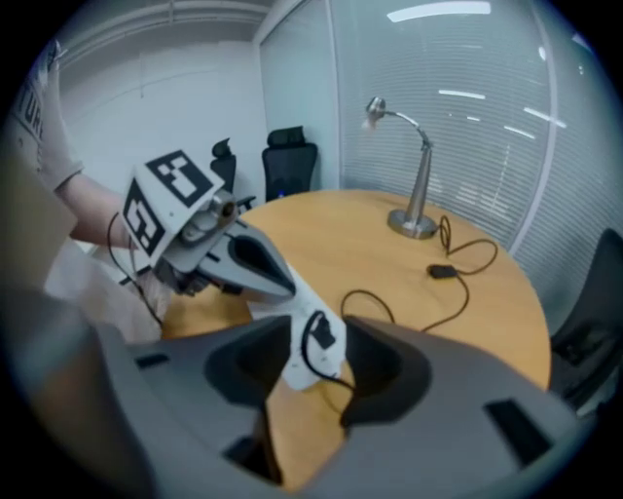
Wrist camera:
**Question:** Length of the straight line joining the plug seen at (323, 336) and the spot at pixel (292, 200)?
**Answer:** About 60.4 centimetres

**Question:** From the camera, how far is the spot at pixel (386, 136)?
**Answer:** About 62.3 centimetres

**Question:** If I'm looking through this camera, how far away is the plug seen at (323, 336)?
**Answer:** About 15.2 centimetres

